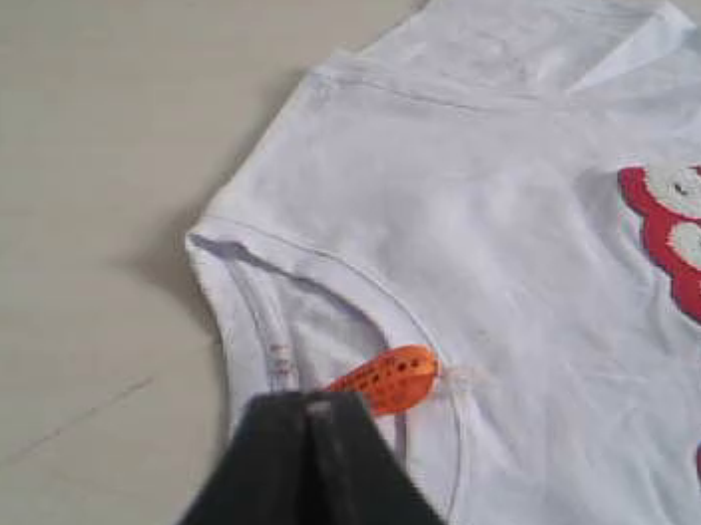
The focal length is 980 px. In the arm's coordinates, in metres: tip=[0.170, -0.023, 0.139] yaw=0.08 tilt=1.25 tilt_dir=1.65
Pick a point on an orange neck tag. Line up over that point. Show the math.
Orange neck tag: at (383, 378)
Spot straight below the gripper: below the image
Offset right in the image ~ 0.032 m
Offset up in the image ~ 0.149 m
Image right, in the arm's axes = (cos(yaw), sin(yaw)) = (cos(0.08), sin(0.08)) = (0.997, 0.080)
Image up, in the arm's axes = (-sin(yaw), cos(yaw)) = (-0.080, 0.997)
Move = offset right * image right + offset up * image up = 0.032 * (0.997, 0.080) + 0.149 * (-0.080, 0.997) = (0.020, 0.151) m
Goal = tip + move = (0.170, -0.023) + (0.020, 0.151) = (0.190, 0.128) m
Length of the move = sqrt(0.020**2 + 0.151**2) = 0.152 m
Lined up to begin with (within 0.02 m)? 0.152 >= 0.02, so no
